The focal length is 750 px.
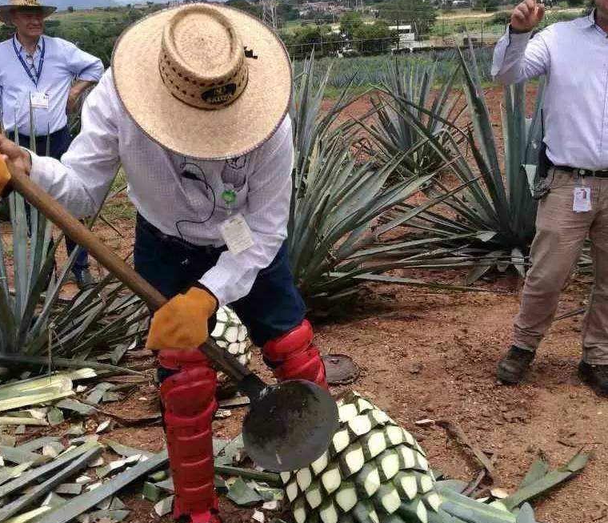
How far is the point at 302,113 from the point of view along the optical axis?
4.78 metres

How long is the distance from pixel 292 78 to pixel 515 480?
4.93 ft

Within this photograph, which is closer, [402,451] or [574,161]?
[402,451]

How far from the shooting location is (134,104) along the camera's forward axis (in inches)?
64.9

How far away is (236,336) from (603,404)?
4.80 ft

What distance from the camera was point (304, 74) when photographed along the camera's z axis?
4.97 metres

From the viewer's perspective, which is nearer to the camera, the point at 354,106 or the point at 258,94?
the point at 258,94

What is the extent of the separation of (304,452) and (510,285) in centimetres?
252

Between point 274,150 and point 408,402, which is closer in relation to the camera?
point 274,150

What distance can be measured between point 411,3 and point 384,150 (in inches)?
1417

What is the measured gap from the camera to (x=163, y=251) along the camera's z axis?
2.01 metres

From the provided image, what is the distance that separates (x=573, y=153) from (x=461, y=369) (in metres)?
1.03

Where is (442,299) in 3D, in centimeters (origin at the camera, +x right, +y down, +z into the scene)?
(74, 21, 403)

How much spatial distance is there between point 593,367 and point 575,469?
72 cm

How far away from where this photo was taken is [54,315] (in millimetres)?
3416

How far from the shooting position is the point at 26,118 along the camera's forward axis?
453 centimetres

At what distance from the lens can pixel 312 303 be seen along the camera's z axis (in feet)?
12.6

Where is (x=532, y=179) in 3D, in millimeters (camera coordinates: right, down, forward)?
(1130, -408, 3727)

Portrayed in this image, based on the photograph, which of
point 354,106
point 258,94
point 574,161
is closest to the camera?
point 258,94

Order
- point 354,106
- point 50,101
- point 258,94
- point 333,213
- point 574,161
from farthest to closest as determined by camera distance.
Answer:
1. point 354,106
2. point 50,101
3. point 333,213
4. point 574,161
5. point 258,94

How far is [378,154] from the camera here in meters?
6.22

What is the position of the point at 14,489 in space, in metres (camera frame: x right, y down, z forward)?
(-0.87, 0.68, 2.25)

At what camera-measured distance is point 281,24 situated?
28.3 m
